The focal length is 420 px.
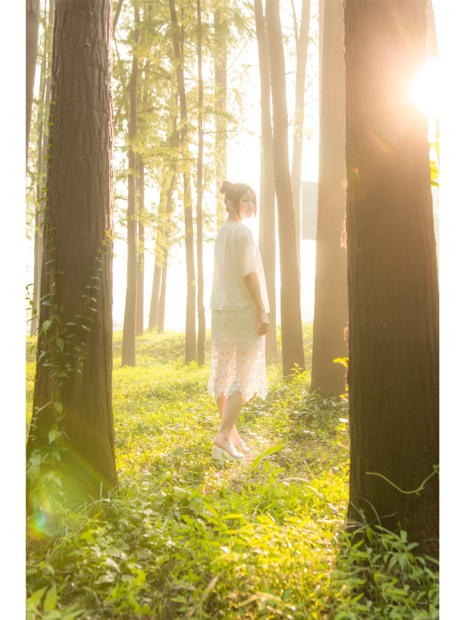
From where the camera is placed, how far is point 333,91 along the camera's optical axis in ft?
19.2

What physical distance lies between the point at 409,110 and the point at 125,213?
1198 centimetres

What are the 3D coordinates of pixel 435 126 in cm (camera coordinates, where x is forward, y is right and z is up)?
(561, 270, 244)

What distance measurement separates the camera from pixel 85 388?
2.57m

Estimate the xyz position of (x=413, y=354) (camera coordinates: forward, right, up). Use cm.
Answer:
(204, 87, -21)

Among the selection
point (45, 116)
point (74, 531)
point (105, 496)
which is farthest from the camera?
point (45, 116)

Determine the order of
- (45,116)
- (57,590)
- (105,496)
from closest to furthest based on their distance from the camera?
1. (57,590)
2. (105,496)
3. (45,116)

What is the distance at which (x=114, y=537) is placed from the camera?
2.13 metres

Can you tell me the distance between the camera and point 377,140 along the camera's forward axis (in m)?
2.06

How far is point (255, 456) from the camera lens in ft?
12.4

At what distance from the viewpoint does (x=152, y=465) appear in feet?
10.9

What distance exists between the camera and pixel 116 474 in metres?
2.76

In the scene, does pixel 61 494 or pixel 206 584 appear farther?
pixel 61 494

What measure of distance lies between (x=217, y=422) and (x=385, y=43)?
157 inches

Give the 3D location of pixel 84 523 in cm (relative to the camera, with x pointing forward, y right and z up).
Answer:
(218, -77, -110)

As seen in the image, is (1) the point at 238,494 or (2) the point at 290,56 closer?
(1) the point at 238,494

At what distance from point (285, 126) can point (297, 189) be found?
25.9 ft

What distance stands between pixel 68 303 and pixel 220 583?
1723 mm

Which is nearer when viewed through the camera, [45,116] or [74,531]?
[74,531]

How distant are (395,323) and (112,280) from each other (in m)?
1.75

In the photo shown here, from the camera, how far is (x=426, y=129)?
82.0 inches

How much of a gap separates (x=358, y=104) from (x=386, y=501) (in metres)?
1.98

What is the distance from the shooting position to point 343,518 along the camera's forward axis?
89.3 inches
